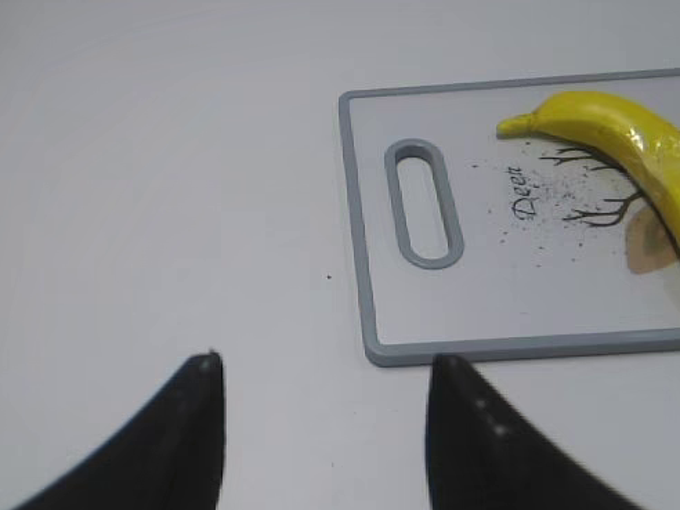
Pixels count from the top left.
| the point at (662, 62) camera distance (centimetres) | 52.7 |
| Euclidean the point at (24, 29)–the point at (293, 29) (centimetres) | 23.4 |
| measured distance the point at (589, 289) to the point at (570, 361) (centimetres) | 4.6 |
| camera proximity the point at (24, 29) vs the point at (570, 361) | point at (570, 361) |
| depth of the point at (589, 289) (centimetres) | 40.0 |
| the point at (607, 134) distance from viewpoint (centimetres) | 44.5 |
